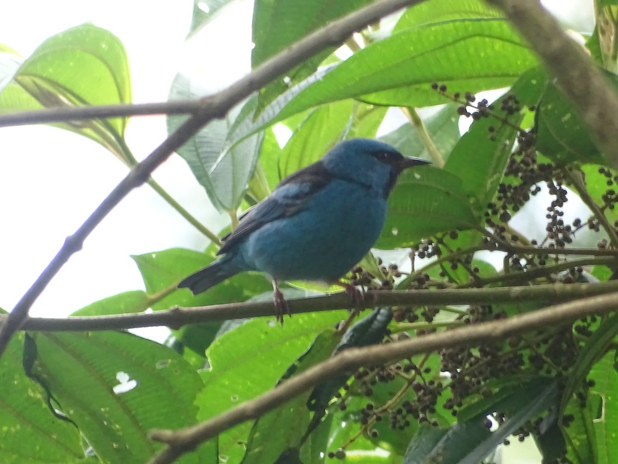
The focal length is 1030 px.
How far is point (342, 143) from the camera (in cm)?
48.6
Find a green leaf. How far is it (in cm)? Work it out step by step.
Position in the image: (423, 65)
Endpoints: (280, 112), (523, 45)
Apparent size = √((523 − 280)² + (112 − 45)²) = 252 px
Physical size ≈ 9.2 cm
Depth = focal length × physical size / apparent size = 1030 × 9.2 / 252 = 37.6 cm
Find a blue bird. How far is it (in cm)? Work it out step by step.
Position in the image: (313, 220)
Endpoints: (192, 293), (421, 159)
Apparent size = √((421 − 192)² + (293 − 159)²) = 265 px
Physical size ≈ 11.9 cm
Depth = focal length × physical size / apparent size = 1030 × 11.9 / 265 = 46.3 cm
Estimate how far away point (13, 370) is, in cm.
39.2
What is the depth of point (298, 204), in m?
0.47
